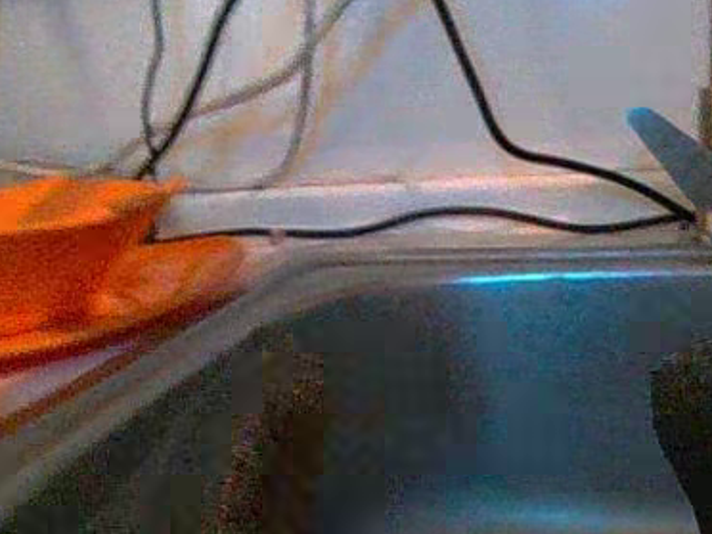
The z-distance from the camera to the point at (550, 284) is 0.414 metres.
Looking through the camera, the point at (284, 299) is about 0.422 metres away.
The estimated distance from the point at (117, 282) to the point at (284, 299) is 0.084 metres.
